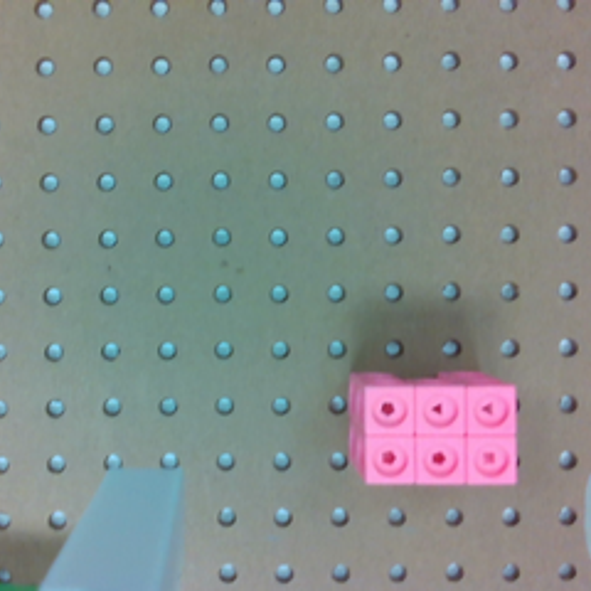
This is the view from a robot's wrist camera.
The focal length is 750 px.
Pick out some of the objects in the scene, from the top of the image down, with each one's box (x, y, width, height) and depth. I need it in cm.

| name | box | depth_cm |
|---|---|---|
| pink block | [438, 372, 79, 64] | 29.8 |
| pink block | [350, 374, 66, 62] | 30.4 |
| pink block | [411, 379, 54, 57] | 29.8 |
| pink block | [416, 436, 52, 49] | 30.1 |
| pink block | [468, 436, 49, 49] | 30.0 |
| pink block | [362, 436, 54, 49] | 30.4 |

